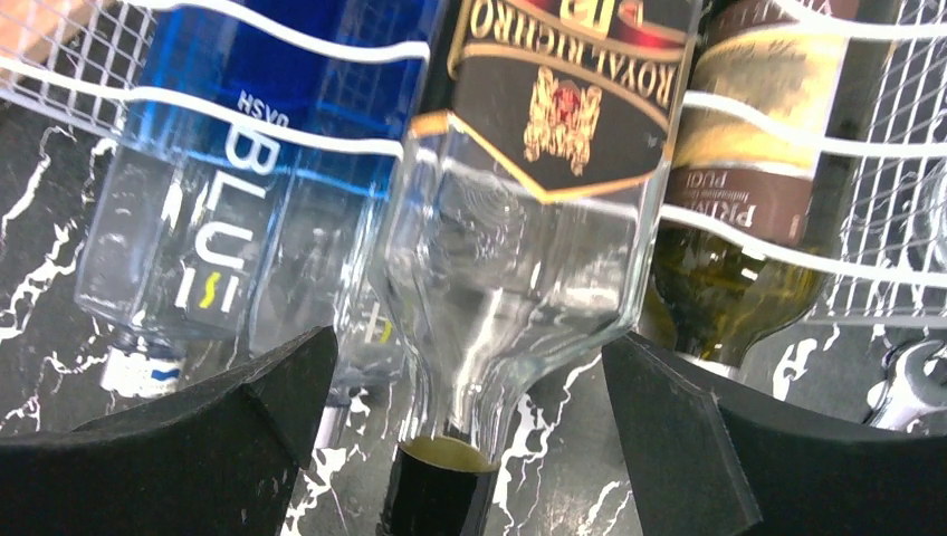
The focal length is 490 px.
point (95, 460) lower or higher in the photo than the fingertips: Lower.
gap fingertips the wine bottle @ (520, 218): 5 cm.
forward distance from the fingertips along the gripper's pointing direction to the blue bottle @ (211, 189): 10 cm.
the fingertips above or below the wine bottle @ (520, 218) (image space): Below.
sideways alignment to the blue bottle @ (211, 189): Left 12 cm.
